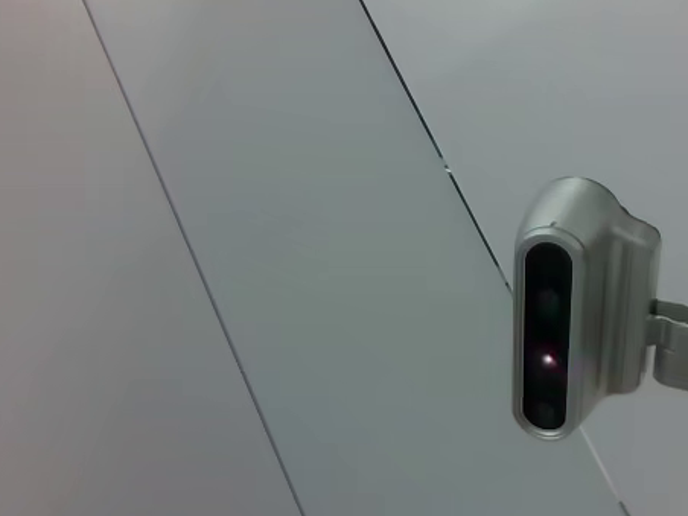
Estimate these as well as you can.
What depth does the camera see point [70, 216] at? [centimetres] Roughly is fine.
59cm

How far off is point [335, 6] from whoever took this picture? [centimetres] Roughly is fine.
104cm

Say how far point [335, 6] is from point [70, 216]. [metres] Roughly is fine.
0.54m

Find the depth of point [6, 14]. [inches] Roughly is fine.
25in

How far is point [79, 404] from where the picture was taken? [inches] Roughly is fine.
21in

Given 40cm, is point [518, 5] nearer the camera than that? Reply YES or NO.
NO

